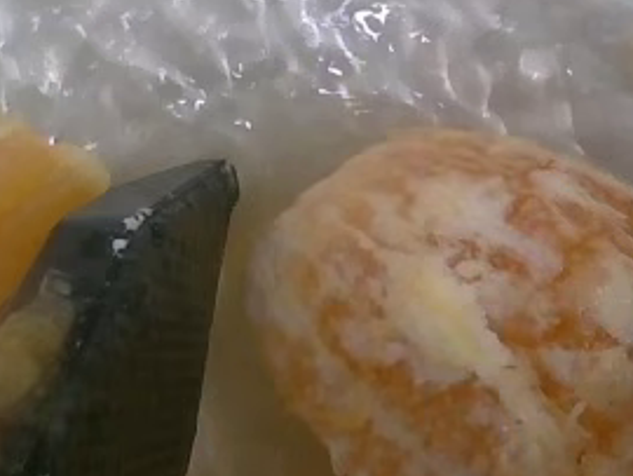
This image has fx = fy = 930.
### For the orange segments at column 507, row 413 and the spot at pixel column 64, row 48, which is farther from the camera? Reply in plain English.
The farther one is the spot at pixel column 64, row 48.

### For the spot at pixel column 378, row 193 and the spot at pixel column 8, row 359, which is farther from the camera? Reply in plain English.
The farther one is the spot at pixel column 378, row 193.

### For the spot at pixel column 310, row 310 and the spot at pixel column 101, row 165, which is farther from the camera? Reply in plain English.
The farther one is the spot at pixel column 101, row 165.

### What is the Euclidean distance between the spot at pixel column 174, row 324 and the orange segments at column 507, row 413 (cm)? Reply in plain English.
roughly 3.1 cm

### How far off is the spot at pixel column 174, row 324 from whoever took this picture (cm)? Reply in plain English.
8.7 cm or so.

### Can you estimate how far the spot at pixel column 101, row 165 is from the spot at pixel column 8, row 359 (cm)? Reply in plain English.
About 4.4 cm.

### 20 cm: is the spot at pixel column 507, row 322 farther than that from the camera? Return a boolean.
False

